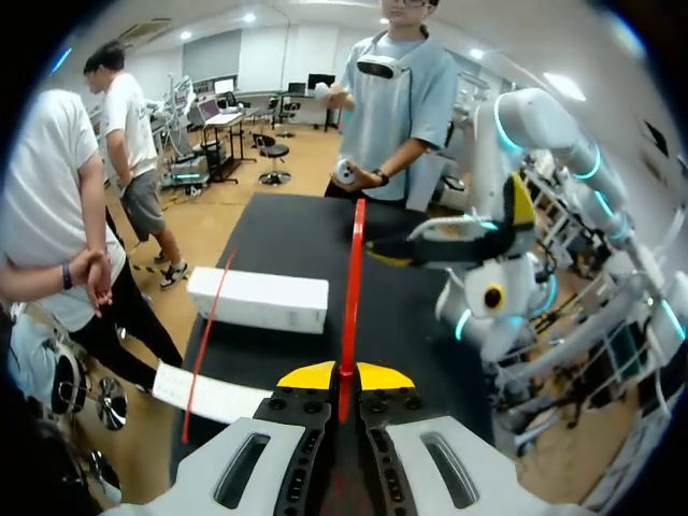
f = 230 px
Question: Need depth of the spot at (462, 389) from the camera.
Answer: It's about 16.5 in away.

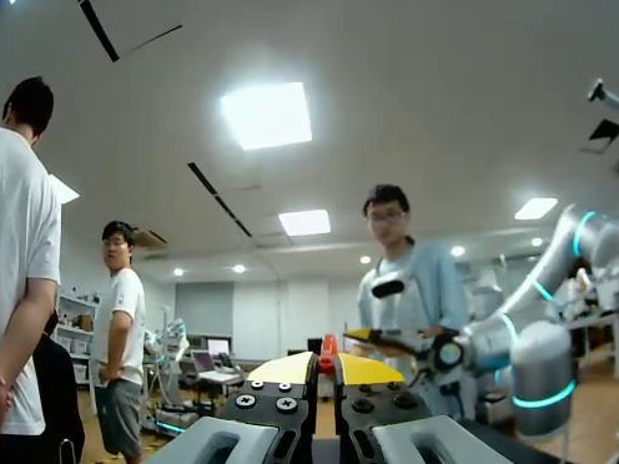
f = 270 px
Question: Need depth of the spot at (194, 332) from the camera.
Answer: It's about 205.8 in away.

